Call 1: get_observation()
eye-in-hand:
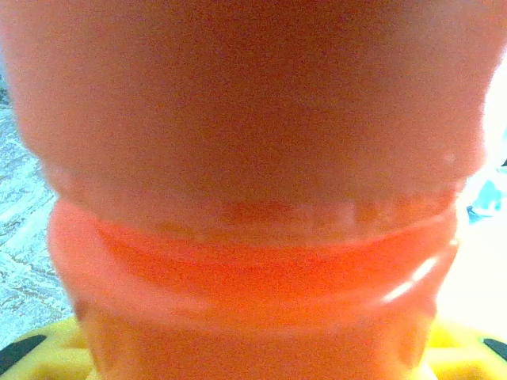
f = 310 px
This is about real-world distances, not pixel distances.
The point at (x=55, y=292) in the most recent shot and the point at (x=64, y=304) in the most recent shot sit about 1.8 centimetres from each other.
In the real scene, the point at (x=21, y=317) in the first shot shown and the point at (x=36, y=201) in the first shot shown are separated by 16.0 centimetres, point to point.
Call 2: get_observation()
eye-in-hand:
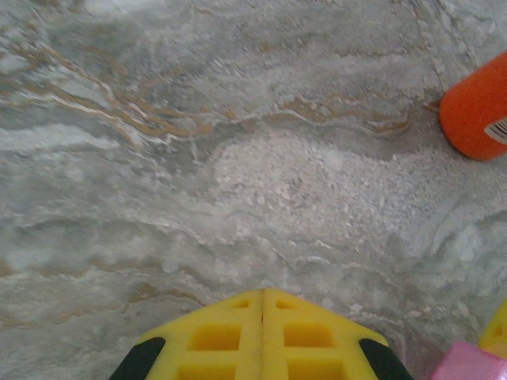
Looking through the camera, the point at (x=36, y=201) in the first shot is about 39.6 centimetres away.
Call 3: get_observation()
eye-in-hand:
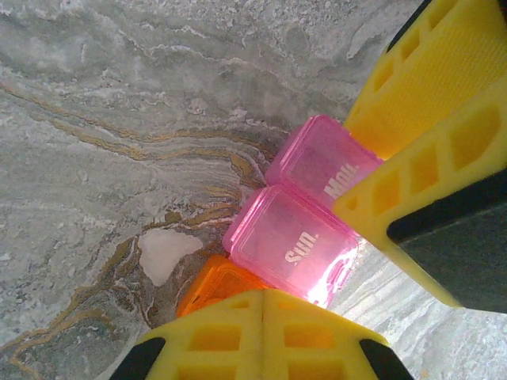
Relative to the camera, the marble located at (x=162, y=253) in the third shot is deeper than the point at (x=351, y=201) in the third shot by 2.2 centimetres.
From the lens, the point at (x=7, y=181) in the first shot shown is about 40.5 centimetres away.
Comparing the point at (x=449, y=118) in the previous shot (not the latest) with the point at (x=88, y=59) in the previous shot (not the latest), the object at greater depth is the point at (x=449, y=118) in the previous shot (not the latest).
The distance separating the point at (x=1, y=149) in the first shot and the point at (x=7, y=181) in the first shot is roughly 7.3 centimetres.
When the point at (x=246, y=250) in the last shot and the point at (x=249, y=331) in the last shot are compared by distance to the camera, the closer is the point at (x=249, y=331) in the last shot.
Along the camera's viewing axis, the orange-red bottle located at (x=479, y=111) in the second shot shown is 17.0 centimetres out.
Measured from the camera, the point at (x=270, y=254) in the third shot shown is 9.6 centimetres away.
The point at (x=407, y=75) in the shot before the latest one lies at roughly 19.9 centimetres from the camera.
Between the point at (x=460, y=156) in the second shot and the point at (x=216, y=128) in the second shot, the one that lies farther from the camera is the point at (x=460, y=156) in the second shot.
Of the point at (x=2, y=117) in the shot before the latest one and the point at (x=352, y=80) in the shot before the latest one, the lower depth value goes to the point at (x=2, y=117) in the shot before the latest one.
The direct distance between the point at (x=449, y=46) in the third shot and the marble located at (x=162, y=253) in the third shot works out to 10.7 centimetres.
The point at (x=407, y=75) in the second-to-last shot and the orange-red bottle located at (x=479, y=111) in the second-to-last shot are 4.9 centimetres apart.
